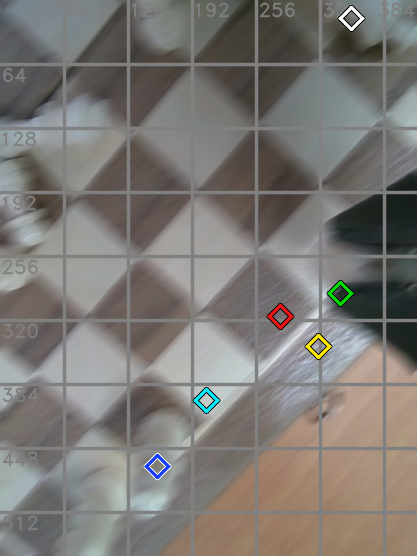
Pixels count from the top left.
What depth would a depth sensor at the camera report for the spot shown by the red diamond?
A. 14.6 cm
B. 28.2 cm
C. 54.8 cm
A

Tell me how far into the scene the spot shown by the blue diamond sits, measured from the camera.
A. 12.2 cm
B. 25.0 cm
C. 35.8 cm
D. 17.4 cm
A

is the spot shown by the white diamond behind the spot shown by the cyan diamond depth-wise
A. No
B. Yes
A

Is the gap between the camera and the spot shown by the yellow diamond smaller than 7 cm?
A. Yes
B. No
B

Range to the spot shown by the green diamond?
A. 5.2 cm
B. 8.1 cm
B

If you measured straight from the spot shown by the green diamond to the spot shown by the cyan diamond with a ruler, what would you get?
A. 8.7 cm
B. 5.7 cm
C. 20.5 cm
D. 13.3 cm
A

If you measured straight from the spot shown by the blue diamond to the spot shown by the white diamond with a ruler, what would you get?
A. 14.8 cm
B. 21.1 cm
A

